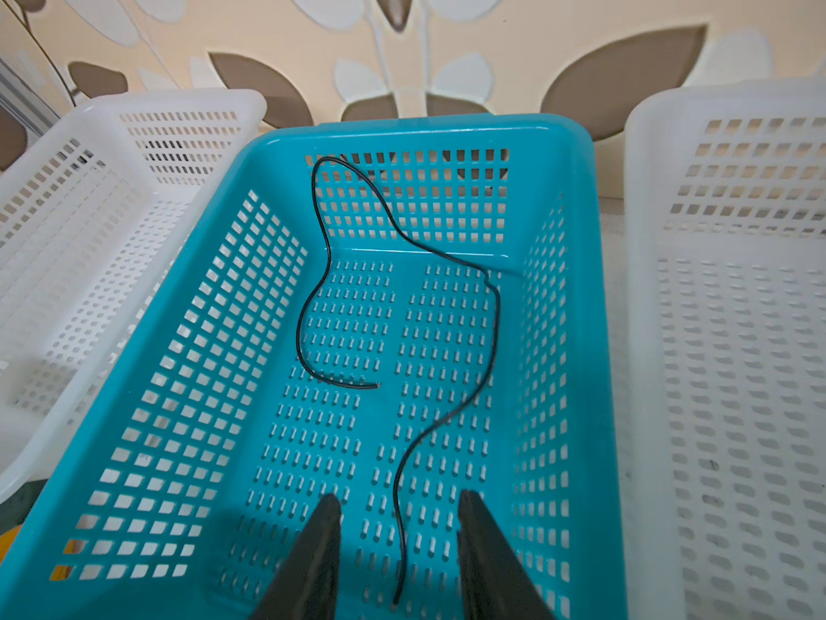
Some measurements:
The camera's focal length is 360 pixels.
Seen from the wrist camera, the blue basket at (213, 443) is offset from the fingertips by 129mm left.
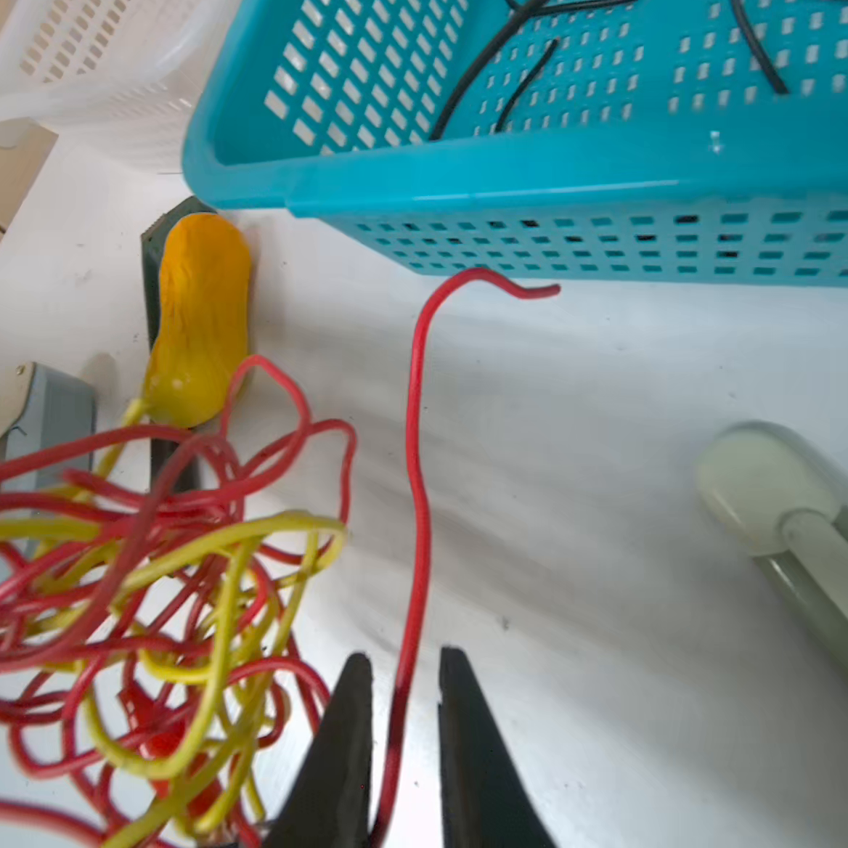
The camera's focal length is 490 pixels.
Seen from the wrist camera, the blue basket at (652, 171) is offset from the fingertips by 46mm right.
